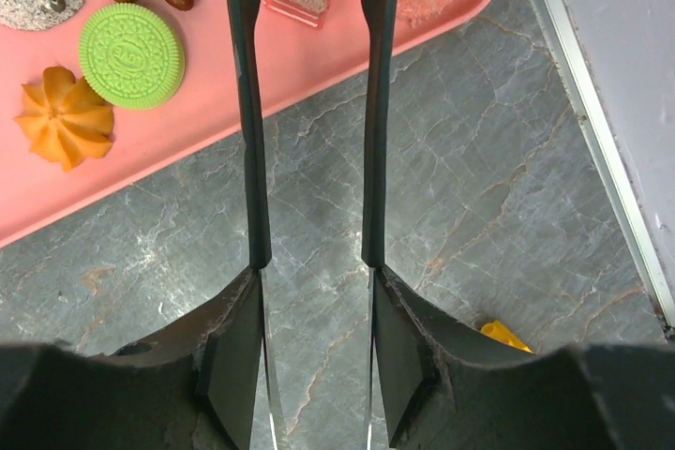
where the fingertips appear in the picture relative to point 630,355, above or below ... above
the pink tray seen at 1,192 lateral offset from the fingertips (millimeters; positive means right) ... -154
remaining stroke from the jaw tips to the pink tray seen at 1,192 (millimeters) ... 53
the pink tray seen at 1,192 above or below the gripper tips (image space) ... above
